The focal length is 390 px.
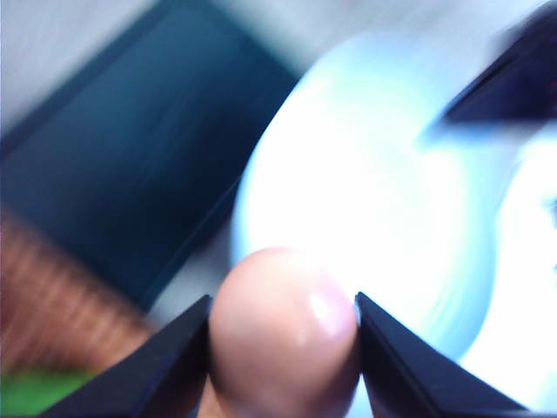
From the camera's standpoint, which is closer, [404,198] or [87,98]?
[404,198]

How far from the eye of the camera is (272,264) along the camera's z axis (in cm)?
9.7

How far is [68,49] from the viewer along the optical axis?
0.317 meters

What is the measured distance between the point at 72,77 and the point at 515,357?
44.1 cm

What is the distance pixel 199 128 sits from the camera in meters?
0.330

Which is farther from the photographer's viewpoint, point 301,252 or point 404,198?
point 404,198

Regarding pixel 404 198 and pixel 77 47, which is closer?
pixel 404 198

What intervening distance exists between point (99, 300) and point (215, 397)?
156mm

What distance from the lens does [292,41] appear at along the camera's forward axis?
14.91 inches

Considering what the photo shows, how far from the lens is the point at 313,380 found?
8.6 cm

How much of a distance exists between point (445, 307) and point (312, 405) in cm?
23.2

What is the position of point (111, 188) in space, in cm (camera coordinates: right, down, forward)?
(-13.3, -1.5, 29.6)

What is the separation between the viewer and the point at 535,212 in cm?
41.5

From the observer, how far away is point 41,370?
0.233 m

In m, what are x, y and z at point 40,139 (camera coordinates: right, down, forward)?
(-0.182, -0.050, 0.291)

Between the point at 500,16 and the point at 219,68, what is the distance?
1.169ft

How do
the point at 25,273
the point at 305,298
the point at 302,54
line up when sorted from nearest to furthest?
the point at 305,298 → the point at 25,273 → the point at 302,54

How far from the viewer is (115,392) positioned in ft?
0.237

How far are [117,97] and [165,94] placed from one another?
0.037m

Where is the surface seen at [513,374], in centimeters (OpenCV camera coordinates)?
(19.7, 14.6, 34.9)

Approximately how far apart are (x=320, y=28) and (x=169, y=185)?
22.0cm

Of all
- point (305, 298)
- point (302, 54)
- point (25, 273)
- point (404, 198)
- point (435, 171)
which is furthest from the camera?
point (302, 54)

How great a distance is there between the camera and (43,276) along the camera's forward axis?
0.730 ft
